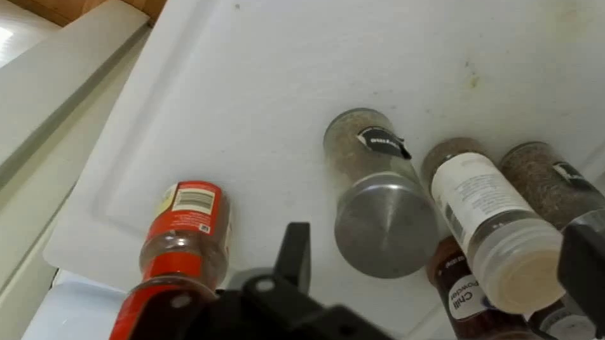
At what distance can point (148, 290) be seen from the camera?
0.669 ft

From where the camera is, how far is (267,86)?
0.845 ft

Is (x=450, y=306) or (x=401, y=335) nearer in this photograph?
(x=450, y=306)

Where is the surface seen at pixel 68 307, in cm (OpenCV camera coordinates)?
(-16.7, 10.0, 35.0)

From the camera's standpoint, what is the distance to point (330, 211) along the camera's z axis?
301 mm

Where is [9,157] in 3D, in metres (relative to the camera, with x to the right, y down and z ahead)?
(-0.311, -0.013, 0.531)

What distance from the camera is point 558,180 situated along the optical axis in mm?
246

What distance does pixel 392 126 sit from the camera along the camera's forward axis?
0.266m

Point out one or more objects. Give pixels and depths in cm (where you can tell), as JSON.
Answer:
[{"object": "round grey metal lid", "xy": [386, 231], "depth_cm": 19.2}, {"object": "chili powder bottle", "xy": [466, 292], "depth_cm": 27.7}, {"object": "clear spice bottle", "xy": [356, 143]}, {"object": "pale-topped bottle", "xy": [476, 196], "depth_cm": 22.7}]

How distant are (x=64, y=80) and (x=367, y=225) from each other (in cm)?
65.3

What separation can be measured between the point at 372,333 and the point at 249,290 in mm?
36

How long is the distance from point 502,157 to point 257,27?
0.554ft

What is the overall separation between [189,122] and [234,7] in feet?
0.224

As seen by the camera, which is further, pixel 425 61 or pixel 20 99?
pixel 20 99

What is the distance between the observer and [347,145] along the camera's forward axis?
0.232m

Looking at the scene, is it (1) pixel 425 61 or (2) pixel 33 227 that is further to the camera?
(2) pixel 33 227

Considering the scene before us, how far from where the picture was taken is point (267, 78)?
0.256 meters

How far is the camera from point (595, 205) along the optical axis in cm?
22.3
